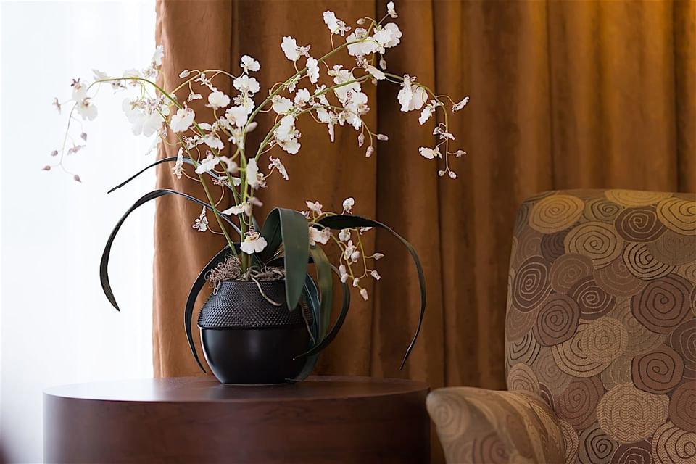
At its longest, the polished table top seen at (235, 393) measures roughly 0.59 metres.
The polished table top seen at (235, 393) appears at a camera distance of 1.65 metres.
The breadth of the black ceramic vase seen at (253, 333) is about 0.18 metres.
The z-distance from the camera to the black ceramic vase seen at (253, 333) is 1.72 metres.
